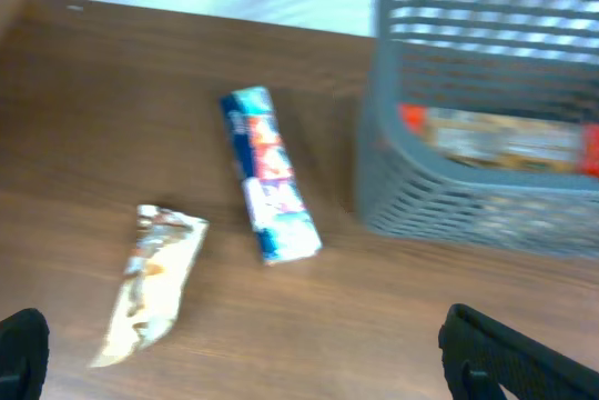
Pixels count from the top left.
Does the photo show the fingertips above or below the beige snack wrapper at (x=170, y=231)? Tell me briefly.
The fingertips appear below the beige snack wrapper at (x=170, y=231) in the photo.

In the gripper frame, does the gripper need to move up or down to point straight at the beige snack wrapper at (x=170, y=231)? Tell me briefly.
The gripper should go down.

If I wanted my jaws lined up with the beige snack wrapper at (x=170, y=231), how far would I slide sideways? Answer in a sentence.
Taken left-right from the claw, the beige snack wrapper at (x=170, y=231) is located 12.0 centimetres to the left.

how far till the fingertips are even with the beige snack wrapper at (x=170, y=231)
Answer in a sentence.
Along the gripper's pointing direction, the beige snack wrapper at (x=170, y=231) lies ahead of the fingertips by 33.6 centimetres.

